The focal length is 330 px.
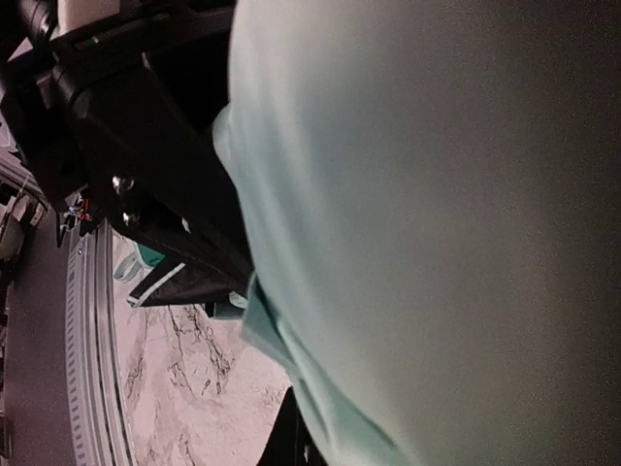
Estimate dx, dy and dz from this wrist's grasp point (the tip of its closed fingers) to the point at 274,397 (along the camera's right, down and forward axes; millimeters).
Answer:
(-17, 40, 75)

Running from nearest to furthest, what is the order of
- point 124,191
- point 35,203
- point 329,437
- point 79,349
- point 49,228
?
point 329,437 < point 124,191 < point 79,349 < point 49,228 < point 35,203

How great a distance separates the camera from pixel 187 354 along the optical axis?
0.699ft

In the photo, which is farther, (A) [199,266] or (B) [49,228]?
(B) [49,228]

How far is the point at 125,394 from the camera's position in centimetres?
23.1

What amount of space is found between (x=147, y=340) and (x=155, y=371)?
3.0 centimetres

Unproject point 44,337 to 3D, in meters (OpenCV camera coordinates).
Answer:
(-0.375, 0.154, 0.369)

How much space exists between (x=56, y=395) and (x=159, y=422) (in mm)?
224

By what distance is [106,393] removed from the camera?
0.245 metres

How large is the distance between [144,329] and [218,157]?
229mm

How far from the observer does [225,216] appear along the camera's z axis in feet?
0.250

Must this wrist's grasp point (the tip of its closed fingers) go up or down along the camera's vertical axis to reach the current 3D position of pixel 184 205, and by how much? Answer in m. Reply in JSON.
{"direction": "up", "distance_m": 0.058}

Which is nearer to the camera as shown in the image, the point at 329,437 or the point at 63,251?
the point at 329,437

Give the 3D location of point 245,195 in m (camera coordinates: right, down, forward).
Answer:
(-0.013, -0.008, 0.074)

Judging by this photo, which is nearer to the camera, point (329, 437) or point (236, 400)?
point (329, 437)

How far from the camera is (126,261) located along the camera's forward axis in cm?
30.5

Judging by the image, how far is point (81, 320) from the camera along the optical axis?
31.6cm

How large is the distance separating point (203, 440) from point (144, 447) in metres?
0.069

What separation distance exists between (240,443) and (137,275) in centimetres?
18.5

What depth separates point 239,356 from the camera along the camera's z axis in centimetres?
19.2

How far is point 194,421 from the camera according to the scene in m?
0.187

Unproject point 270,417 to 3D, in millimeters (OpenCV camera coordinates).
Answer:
(-18, 103, 165)

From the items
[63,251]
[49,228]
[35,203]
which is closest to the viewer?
[63,251]

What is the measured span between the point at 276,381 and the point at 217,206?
0.131m

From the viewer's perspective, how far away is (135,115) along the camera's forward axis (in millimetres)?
64

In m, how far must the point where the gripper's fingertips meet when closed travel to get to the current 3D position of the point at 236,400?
0.107

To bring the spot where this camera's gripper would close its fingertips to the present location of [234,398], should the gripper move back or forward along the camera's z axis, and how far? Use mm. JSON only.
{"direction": "forward", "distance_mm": 87}
